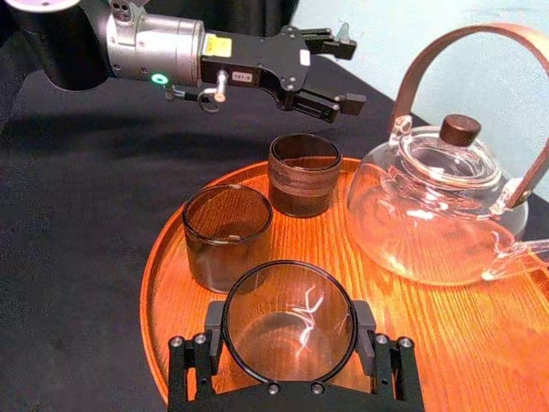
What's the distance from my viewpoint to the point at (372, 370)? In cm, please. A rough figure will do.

around 15 cm

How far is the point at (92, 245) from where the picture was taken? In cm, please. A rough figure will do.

around 30 cm

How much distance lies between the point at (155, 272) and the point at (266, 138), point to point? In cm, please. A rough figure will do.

around 27 cm

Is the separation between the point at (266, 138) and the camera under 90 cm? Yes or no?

yes

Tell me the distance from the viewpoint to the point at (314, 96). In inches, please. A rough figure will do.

around 12 in

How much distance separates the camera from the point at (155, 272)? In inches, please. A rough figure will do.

around 11 in

